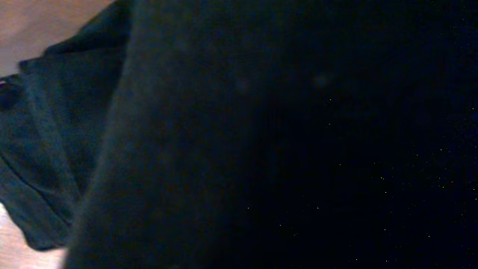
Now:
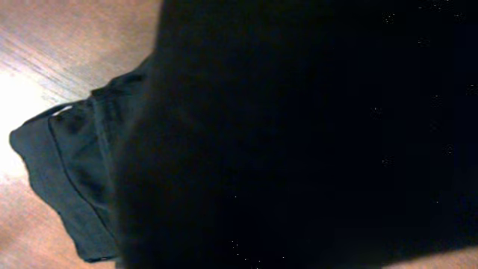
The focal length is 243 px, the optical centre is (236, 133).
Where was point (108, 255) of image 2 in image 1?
on the gripper
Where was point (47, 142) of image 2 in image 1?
out of view
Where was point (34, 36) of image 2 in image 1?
out of view
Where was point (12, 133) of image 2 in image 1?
out of view
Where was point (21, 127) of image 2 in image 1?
out of view
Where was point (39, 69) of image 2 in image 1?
out of view
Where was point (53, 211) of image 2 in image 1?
out of view
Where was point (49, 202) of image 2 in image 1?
out of view
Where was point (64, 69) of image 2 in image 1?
out of view
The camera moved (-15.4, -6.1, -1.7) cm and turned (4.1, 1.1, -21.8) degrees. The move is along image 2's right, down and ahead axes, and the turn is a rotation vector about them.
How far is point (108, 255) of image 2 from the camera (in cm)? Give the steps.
In image 1: it moves with the camera, so can't triangulate
Estimated depth ≈ 23.0 cm
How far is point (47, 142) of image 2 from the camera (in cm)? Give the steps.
In image 1: out of view, so can't triangulate
Estimated depth ≈ 20.0 cm
